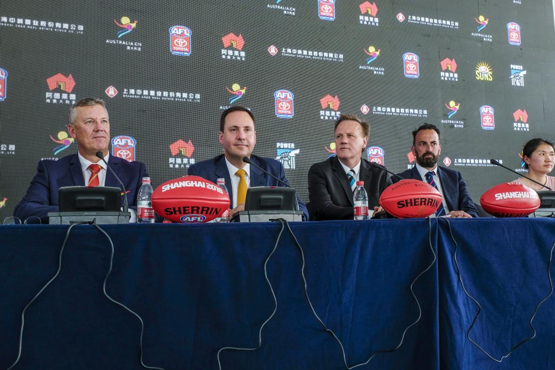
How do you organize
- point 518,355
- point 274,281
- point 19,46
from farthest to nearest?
point 19,46
point 518,355
point 274,281

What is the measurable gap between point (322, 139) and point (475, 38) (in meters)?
1.66

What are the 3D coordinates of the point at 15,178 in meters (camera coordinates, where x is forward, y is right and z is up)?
(2.46, -1.52, 0.04)

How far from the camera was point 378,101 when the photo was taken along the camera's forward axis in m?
3.22

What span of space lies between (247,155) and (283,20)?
1.41 metres

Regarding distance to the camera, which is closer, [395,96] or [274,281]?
[274,281]

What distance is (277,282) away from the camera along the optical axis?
110 cm

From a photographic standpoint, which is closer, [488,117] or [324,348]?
[324,348]

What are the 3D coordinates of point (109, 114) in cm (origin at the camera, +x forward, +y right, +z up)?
(262, -103, 43)

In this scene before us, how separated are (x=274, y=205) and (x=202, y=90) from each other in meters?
1.80

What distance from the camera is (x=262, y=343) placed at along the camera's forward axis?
3.52 ft

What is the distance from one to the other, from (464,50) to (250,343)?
3.28 meters

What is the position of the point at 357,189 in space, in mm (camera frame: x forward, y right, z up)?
(2021, 382, -19)

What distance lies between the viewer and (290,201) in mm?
1263

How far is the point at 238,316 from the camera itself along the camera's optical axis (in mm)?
1058

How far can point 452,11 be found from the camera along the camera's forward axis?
3.51 m

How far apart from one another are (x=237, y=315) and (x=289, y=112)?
7.00 feet

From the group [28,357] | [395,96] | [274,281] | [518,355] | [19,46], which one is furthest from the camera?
[395,96]

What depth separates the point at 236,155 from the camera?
210cm

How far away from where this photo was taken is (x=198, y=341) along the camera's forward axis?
1.03 m

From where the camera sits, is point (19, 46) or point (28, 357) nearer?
point (28, 357)

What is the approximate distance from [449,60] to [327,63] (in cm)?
108

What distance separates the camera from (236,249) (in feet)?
3.50
